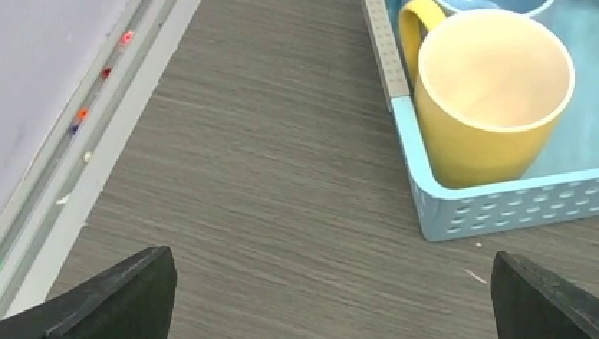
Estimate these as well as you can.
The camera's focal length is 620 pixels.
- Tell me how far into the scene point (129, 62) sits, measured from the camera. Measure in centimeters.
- Estimated at 49.4 cm.
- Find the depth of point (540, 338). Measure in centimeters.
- About 11.0 cm from the camera.
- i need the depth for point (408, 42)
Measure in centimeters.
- It's about 36.4 cm away.
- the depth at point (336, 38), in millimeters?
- The depth is 463 mm.
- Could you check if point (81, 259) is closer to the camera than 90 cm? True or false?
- true
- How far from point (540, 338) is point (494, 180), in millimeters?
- Around 232 mm.
